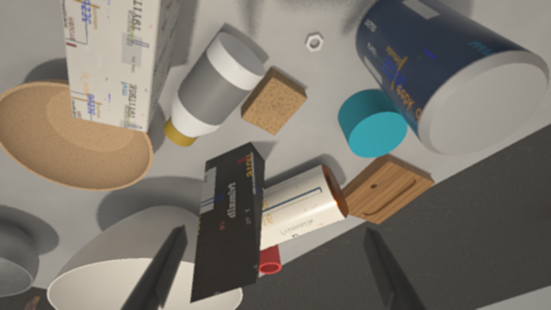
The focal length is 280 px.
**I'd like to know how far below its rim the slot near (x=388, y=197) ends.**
0.4 centimeters.

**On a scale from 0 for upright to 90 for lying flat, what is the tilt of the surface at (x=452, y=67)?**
0 degrees.

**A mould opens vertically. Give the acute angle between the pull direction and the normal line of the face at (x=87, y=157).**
45 degrees.

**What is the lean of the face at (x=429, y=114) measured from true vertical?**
45 degrees.

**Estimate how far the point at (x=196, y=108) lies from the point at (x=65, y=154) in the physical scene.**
15.7 centimeters.

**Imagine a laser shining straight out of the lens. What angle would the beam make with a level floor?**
47 degrees.

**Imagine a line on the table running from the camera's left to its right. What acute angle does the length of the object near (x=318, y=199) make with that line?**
29 degrees.

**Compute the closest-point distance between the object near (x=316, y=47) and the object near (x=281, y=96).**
3.1 centimeters.

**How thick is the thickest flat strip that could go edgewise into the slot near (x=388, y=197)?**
2.5 centimeters.

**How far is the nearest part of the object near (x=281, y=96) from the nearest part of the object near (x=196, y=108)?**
0.9 centimeters.

